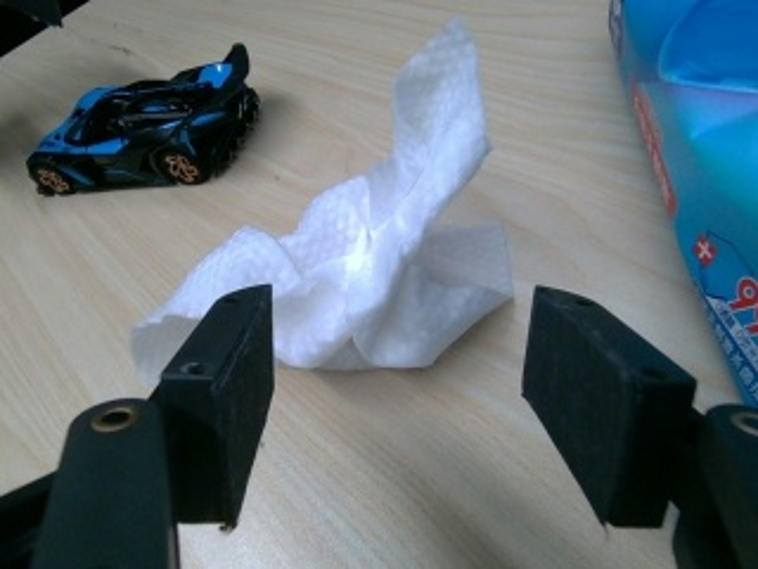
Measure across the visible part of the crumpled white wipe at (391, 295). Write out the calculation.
Physical size: about 5.7 cm
Edges: (308, 209), (445, 351)
Size in the image = sqrt((445 - 308)^2 + (351 - 209)^2) = 197 px
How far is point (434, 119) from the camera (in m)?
0.129
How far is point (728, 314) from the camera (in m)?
0.119
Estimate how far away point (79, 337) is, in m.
0.210
